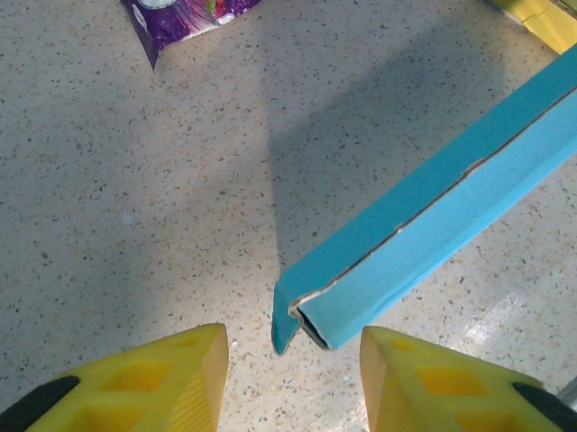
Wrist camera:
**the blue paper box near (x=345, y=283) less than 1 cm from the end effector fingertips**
nope

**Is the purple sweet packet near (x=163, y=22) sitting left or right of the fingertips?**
left

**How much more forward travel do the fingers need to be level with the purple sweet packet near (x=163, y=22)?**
216 mm

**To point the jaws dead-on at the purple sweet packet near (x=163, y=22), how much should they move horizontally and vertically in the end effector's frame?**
left by 95 mm and up by 83 mm

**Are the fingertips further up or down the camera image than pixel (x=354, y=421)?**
up

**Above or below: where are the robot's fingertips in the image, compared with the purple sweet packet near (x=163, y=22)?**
below

